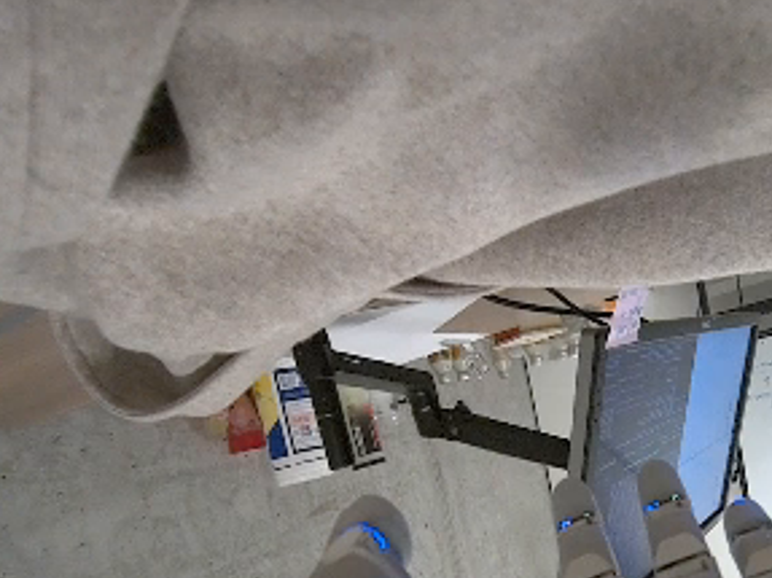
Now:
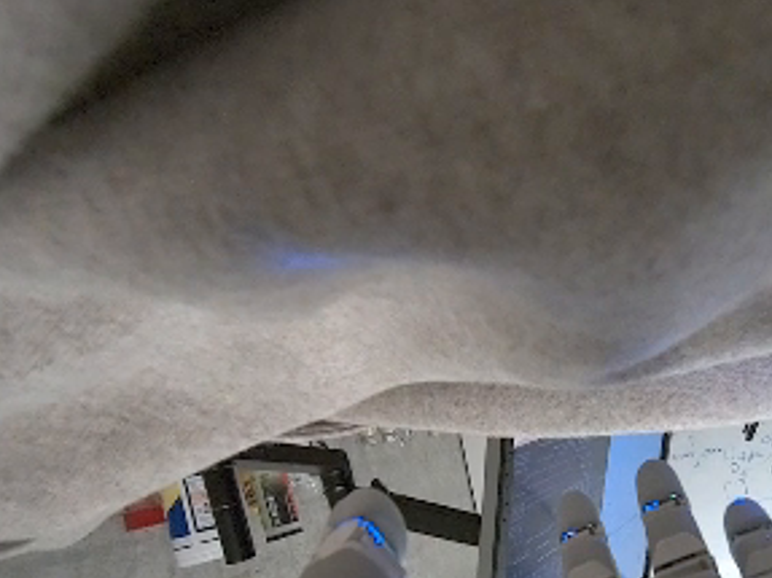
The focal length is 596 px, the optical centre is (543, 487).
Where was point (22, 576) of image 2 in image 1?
[145, 491]
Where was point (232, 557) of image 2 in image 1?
[336, 464]
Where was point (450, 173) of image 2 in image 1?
out of view
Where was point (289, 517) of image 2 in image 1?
[372, 447]
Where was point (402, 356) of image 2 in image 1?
[553, 165]
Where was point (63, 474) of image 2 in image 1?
[250, 288]
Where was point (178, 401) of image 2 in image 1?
[343, 227]
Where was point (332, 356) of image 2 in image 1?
[484, 174]
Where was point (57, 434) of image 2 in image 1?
[247, 248]
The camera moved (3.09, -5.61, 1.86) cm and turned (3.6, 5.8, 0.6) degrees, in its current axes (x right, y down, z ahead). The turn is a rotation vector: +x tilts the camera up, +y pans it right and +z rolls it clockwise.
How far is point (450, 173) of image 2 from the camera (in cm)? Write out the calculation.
Match in image 1: out of view, so can't triangulate
Depth ≈ 6.7 cm
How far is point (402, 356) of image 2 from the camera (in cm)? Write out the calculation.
Match in image 1: (553, 165)
Lens distortion: small, but non-square pixels can throw off triangulation
Depth ≈ 21.8 cm
